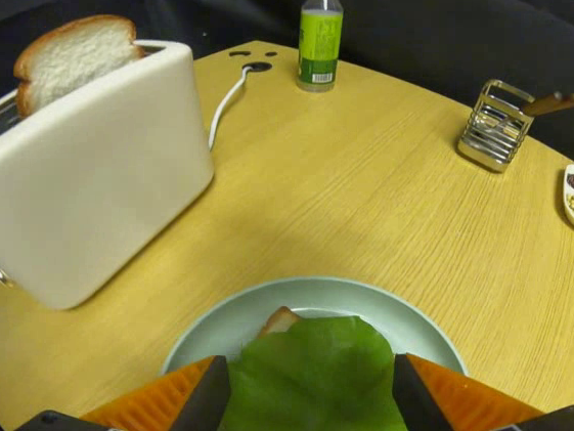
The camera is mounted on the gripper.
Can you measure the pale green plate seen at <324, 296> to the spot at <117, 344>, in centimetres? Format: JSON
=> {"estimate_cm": 17.0}
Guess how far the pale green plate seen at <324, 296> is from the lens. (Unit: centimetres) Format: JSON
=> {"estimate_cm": 22.6}
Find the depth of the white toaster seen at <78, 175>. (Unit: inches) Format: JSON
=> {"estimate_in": 7.1}
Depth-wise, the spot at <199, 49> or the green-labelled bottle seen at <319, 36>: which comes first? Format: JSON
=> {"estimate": "green-labelled bottle seen at <319, 36>"}
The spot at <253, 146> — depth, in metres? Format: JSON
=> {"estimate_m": 0.397}
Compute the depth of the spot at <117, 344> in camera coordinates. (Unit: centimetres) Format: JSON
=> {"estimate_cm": 22.3}
